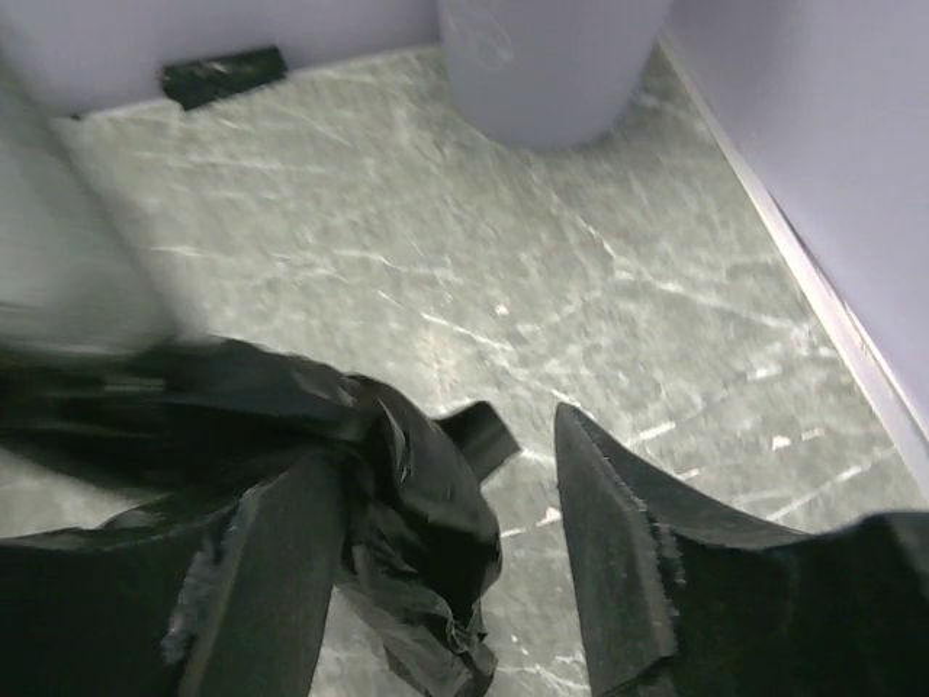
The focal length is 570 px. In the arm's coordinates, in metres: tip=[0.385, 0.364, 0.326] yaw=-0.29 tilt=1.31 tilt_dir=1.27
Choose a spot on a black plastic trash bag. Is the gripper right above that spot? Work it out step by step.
Black plastic trash bag: at (301, 468)
Spot straight below the gripper: (456, 541)
Error right in the image ~ -0.026 m
Error up in the image ~ -0.024 m (as if seen from straight overhead; perspective puts the point's pixel above the landing spot)
Image right, in the arm's axes = (cos(yaw), sin(yaw)) = (cos(-0.29), sin(-0.29)) = (0.958, -0.286)
Image up, in the arm's axes = (-sin(yaw), cos(yaw)) = (0.286, 0.958)
Move = error right * image right + error up * image up = -0.026 * (0.958, -0.286) + (-0.024) * (0.286, 0.958) = (-0.032, -0.016) m
Target = tip + move = (0.385, 0.364) + (-0.032, -0.016) = (0.353, 0.348) m
Distance to move = sqrt((-0.032)**2 + (-0.016)**2) = 0.036 m
Lined up (within 0.02 m)? 0.036 >= 0.02, so no
